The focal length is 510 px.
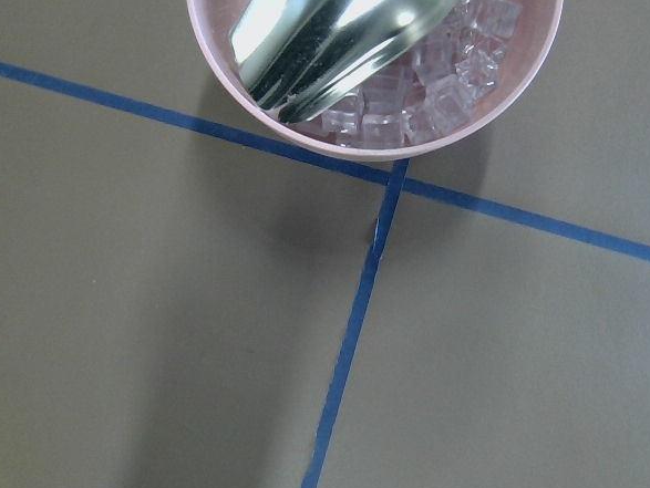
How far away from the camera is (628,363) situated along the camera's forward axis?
0.346m

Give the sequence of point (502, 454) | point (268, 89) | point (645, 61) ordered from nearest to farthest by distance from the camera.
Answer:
point (268, 89) → point (502, 454) → point (645, 61)

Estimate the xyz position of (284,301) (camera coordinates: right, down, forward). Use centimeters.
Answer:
(-2.8, 4.0, 35.2)

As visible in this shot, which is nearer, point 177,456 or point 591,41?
point 177,456

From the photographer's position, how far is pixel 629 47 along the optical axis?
14.38 inches

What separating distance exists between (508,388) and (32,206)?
0.352 m

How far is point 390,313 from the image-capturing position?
0.351 meters

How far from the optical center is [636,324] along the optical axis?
1.142ft

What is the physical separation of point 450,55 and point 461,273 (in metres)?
0.143

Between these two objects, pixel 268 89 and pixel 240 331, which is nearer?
pixel 268 89

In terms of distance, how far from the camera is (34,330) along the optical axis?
1.157 ft

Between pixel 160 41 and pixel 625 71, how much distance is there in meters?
0.334

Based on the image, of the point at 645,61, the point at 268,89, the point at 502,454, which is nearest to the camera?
the point at 268,89

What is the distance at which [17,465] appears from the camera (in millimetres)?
344

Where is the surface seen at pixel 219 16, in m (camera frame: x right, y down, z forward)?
(-0.061, -0.133, 0.298)

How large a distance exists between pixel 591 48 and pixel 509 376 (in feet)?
0.791

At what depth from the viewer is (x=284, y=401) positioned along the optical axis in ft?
1.136

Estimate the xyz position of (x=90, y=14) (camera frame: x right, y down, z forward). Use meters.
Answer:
(-0.170, -0.166, 0.372)

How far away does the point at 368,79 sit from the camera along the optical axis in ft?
0.978

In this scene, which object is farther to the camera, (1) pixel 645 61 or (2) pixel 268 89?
(1) pixel 645 61

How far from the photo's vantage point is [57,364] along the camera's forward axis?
0.350 meters

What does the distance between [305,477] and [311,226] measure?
16.9cm

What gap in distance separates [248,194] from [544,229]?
207 mm
